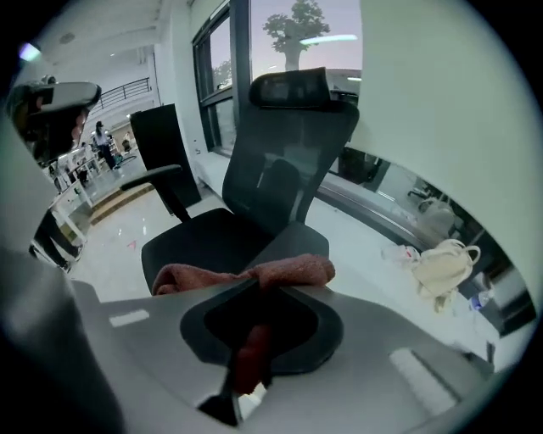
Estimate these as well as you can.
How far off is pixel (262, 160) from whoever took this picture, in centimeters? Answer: 50.4 cm.
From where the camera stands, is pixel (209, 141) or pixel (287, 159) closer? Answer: Pixel (287, 159).
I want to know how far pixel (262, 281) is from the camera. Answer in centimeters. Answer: 9.5 cm.
